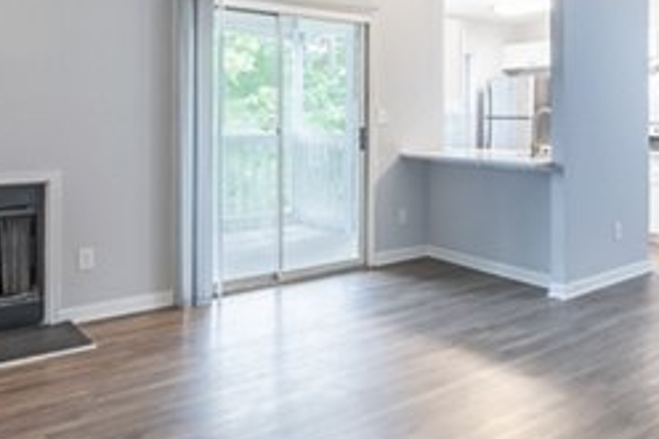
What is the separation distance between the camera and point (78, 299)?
474 cm

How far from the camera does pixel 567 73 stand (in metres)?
4.52

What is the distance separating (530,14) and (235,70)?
4394mm

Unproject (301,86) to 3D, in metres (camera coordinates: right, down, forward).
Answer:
(-0.19, -1.06, 5.43)

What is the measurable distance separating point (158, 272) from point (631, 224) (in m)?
3.49

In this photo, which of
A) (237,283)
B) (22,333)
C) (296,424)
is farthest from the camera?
(237,283)

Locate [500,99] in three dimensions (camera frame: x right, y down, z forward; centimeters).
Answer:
(213, -148, 818)

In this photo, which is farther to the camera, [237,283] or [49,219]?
[237,283]

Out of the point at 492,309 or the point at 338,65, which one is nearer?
the point at 492,309

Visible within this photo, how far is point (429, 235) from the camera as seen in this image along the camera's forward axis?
6.21 meters

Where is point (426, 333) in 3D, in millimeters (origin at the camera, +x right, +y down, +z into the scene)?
(594, 651, 4148)

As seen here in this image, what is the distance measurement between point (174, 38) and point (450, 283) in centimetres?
264

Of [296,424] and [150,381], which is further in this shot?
[150,381]

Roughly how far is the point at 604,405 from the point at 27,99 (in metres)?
3.61

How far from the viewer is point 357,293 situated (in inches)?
201

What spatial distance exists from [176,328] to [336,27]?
8.44ft

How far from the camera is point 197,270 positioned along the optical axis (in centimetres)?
498

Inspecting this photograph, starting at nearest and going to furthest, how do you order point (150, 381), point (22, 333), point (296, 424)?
point (296, 424) → point (150, 381) → point (22, 333)

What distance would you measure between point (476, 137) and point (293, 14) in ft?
13.7

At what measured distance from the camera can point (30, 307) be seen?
4.56m

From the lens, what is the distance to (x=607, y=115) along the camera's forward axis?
15.9ft

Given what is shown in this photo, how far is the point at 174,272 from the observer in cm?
501

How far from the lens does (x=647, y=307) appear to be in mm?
4439
